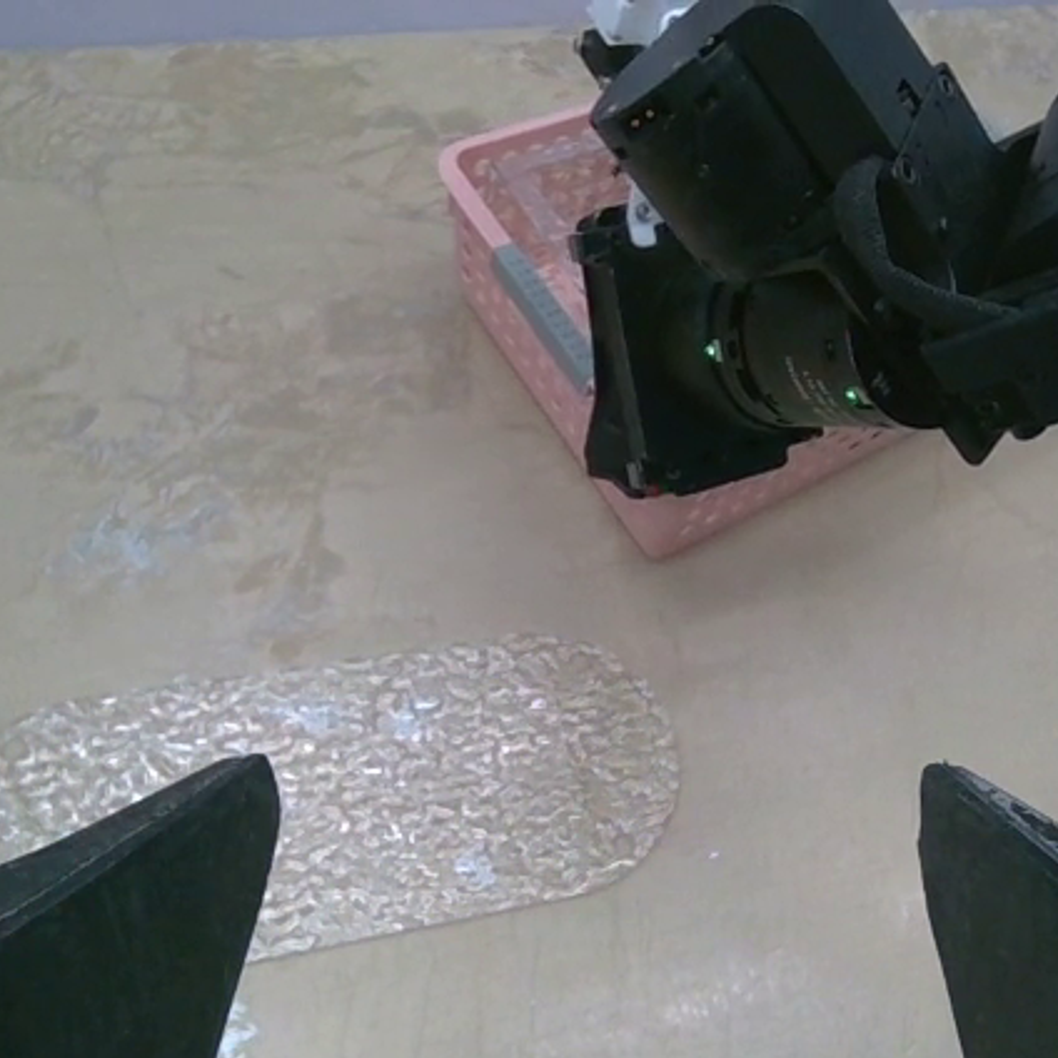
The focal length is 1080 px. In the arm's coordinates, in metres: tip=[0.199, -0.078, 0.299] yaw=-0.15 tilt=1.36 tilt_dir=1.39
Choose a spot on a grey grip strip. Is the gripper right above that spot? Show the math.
Grey grip strip: pixel (527, 288)
Spot straight below the gripper: (510, 1052)
Gap right in the image ≈ -0.014 m
Gap up in the image ≈ 0.296 m
Image right, in the arm's axes = (cos(yaw), sin(yaw)) = (cos(-0.15), sin(-0.15)) = (0.989, -0.149)
Image up, in the arm's axes = (-sin(yaw), cos(yaw)) = (0.149, 0.989)
Move = gap right · image right + gap up · image up = -0.014 · (0.989, -0.149) + 0.296 · (0.149, 0.989) = (0.030, 0.295) m
New position = tip + move = (0.199, -0.078) + (0.030, 0.295) = (0.229, 0.217) m
Length of the move = √(0.030² + 0.295²) = 0.297 m
Lined up (within 0.02 m)? 0.297 ≥ 0.02, so no
